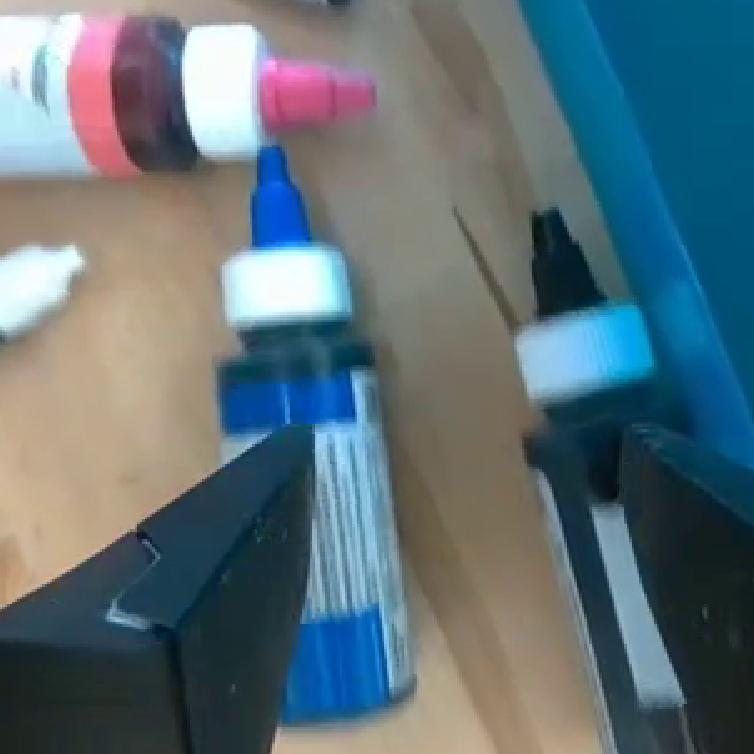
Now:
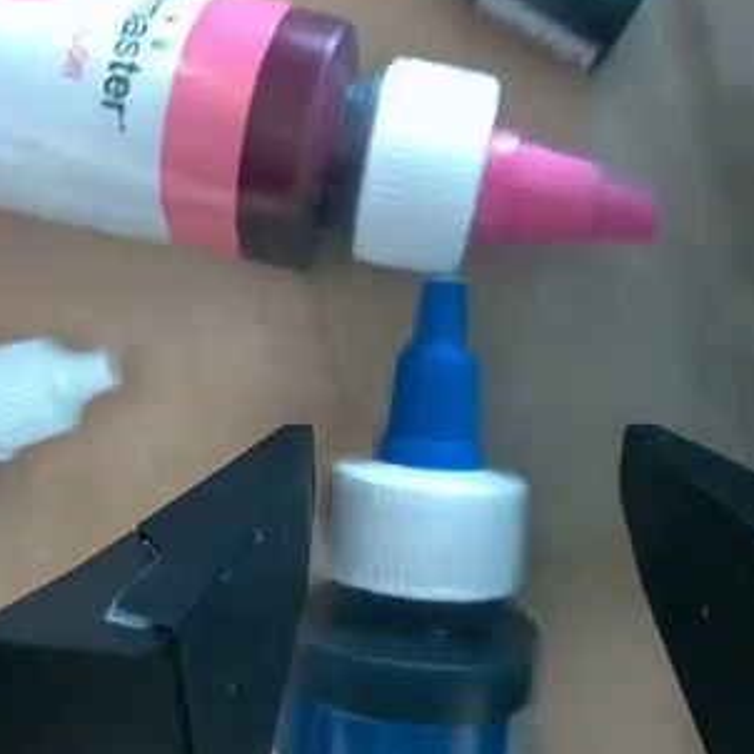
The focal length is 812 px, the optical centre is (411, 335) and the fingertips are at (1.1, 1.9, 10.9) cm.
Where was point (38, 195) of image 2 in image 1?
[19, 165]
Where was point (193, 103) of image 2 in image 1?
[81, 87]
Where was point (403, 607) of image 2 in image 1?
[281, 331]
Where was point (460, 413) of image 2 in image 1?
[295, 220]
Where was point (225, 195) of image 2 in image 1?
[114, 138]
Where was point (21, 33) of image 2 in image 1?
out of view
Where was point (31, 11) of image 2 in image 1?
out of view
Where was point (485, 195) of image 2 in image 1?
[262, 98]
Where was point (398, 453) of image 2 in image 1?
[258, 248]
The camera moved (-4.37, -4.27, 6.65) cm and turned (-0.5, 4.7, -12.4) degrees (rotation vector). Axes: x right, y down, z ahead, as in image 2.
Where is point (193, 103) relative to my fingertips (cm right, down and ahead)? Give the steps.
Match in image 1: (81, 87)
Lens distortion: small
Without the rotation = (81, 87) rotated by (0.5, -4.7, 12.4) degrees = (65, -5)
Disparity in x = 65 - 193 = -128 px
Pixels from centre = 65 - 411 = -346 px
Depth = (focal length * move right - pixels from centre * move ahead) / disparity = (812 * (-4.37) - (-346) * 6.65) / (-128) = (-3548.44 - (-2300.9)) / (-128) = -1247.54 / (-128) = 9.7 cm
Right of the camera = (x - centre x) * depth / focal length = (193 - 411) * 9.7 / 812 = -2.6 cm
Down from the camera = (y - centre y) * depth / focal length = (103 - 335) * 9.7 / 812 = -2.8 cm
Offset = (right, down, depth) - fingertips = (-2.6, -2.8, 9.7) - (1.1, 1.9, 10.9) = (-3.7, -4.7, -1.2) cm
Between the fingers? no
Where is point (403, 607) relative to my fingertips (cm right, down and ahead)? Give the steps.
Match in image 1: (281, 331)
Lens distortion: small
Without the rotation = (281, 331) rotated by (0.5, -4.7, 12.4) degrees = (217, 288)
Disparity in y = 288 - 607 = -319 px
Pixels from centre = 288 - 335 = -47 px
Depth = (focal length * move down - pixels from centre * move ahead) / disparity = (812 * (-4.27) - (-47) * 6.65) / (-319) = (-3467.24 - (-312.55)) / (-319) = -3154.69 / (-319) = 9.9 cm
Right of the camera = (x - centre x) * depth / focal length = (403 - 411) * 9.9 / 812 = -0.1 cm
Down from the camera = (y - centre y) * depth / focal length = (607 - 335) * 9.9 / 812 = 3.3 cm
Offset = (right, down, depth) - fingertips = (-0.1, 3.3, 9.9) - (1.1, 1.9, 10.9) = (-1.2, 1.4, -1.0) cm
Between the fingers? maybe
